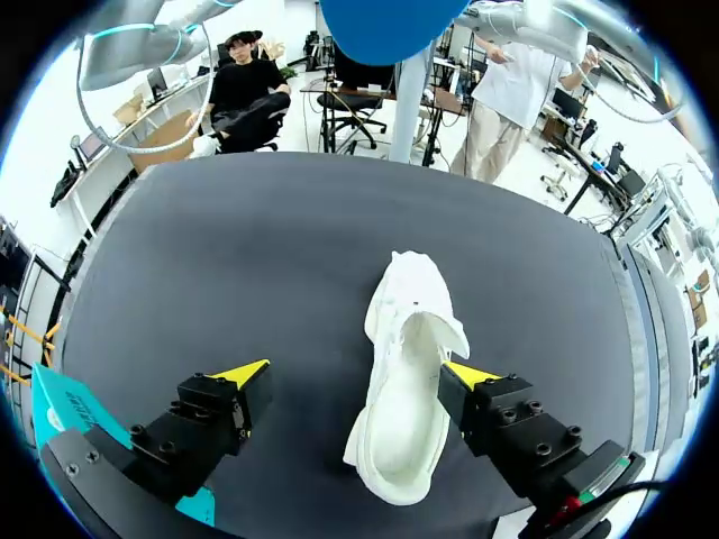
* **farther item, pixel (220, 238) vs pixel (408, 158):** Pixel (408, 158).
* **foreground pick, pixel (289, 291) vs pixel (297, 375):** Pixel (297, 375).
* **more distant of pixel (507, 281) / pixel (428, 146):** Pixel (428, 146).
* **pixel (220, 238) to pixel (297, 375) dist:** 27.1 cm.
